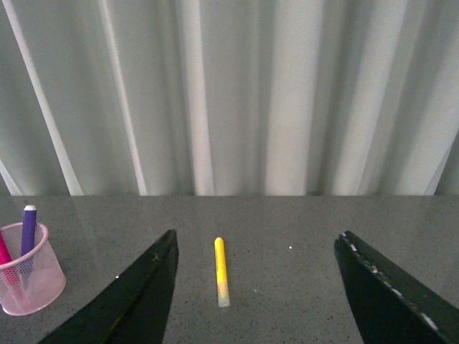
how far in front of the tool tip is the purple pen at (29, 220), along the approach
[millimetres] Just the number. 233
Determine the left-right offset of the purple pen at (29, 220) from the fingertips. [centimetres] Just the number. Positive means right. -28.8
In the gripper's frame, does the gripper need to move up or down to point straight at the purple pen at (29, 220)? down
